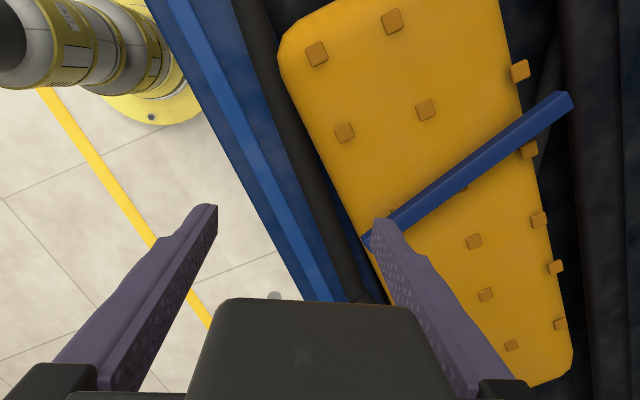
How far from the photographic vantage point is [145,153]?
43.81 inches

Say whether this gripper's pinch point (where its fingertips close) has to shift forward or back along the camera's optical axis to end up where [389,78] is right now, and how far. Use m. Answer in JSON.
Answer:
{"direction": "forward", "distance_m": 0.102}

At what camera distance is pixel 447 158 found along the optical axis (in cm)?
30.0

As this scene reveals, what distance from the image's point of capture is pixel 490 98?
0.282 meters

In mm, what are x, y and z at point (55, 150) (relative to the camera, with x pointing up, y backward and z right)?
(170, -1087, -908)

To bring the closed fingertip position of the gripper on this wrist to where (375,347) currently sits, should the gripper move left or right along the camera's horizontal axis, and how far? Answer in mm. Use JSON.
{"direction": "right", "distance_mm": 20}

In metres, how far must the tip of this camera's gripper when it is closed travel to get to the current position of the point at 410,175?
0.172

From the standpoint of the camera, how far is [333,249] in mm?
378

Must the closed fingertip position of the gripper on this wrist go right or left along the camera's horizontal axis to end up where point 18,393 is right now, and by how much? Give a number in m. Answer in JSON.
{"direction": "left", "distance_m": 0.044}

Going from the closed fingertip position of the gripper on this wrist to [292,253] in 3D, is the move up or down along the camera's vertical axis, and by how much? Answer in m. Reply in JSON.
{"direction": "down", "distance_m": 0.053}

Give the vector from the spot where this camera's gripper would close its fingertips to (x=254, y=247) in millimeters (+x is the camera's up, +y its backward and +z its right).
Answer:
(-178, -1111, -252)

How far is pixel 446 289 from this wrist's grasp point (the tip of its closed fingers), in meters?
0.082

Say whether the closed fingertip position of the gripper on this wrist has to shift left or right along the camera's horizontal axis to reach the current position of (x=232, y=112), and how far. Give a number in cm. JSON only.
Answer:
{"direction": "left", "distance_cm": 7.7}

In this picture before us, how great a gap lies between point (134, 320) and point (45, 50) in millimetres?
587

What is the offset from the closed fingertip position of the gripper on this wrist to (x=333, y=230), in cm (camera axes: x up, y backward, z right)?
(-2.2, -20.2, 2.8)

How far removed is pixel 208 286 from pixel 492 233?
1234mm

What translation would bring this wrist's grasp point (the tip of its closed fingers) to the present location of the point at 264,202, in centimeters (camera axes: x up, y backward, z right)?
(1.0, -19.8, -5.2)

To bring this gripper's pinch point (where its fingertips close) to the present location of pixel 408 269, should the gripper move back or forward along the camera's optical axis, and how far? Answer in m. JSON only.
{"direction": "back", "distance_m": 0.045}

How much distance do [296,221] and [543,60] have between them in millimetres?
326

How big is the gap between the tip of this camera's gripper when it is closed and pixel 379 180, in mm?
155
